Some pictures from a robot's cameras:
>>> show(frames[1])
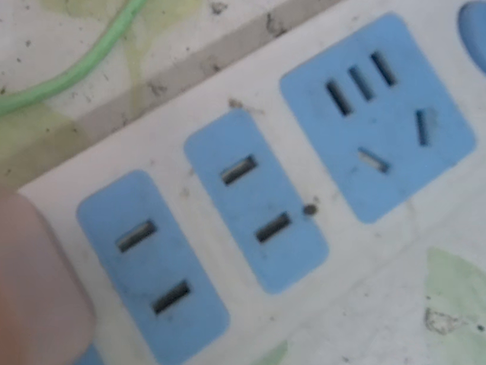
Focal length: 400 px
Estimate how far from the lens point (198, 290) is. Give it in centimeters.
8.1cm
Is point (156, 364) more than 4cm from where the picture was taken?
yes
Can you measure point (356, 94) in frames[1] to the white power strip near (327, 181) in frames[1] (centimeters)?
2.1cm
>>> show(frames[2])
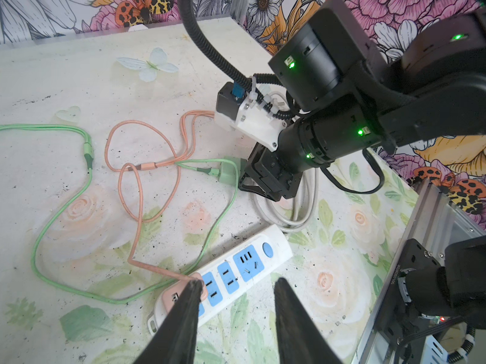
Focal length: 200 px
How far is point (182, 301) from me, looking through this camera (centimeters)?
7.9cm
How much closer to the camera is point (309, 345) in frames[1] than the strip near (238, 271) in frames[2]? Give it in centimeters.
15.9cm
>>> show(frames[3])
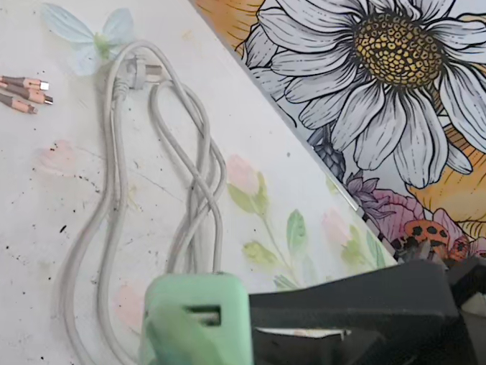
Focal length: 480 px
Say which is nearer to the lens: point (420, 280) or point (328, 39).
point (420, 280)
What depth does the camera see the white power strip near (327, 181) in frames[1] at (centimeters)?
9.3cm
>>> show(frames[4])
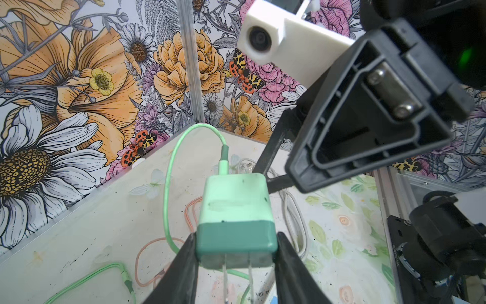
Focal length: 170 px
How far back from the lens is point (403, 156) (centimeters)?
8.5cm
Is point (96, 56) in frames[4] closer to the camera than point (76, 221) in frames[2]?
no
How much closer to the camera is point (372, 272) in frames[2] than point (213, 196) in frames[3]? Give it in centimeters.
9.3cm
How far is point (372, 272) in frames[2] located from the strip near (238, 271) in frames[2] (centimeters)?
25.4cm
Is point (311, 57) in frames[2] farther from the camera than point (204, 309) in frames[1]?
yes
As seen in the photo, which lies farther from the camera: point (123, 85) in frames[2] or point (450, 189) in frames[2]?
point (450, 189) in frames[2]
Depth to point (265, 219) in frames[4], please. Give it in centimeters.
8.8cm
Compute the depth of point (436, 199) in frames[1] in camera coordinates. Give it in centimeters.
10.0cm
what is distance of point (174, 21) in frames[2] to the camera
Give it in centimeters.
55.5cm
